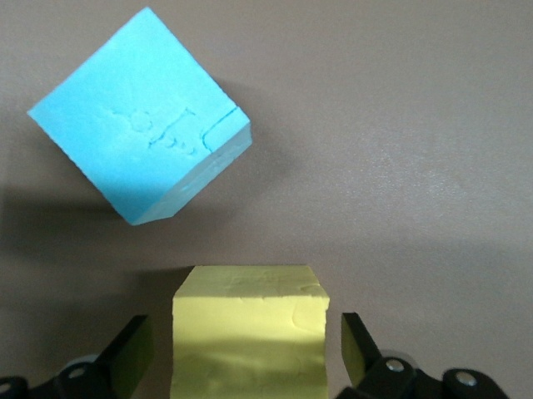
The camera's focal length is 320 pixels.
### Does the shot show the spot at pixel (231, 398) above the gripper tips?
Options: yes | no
no

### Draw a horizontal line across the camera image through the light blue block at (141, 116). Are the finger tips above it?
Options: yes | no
no

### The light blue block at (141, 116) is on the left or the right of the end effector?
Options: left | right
left

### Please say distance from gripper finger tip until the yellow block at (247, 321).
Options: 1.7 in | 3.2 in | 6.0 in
1.7 in

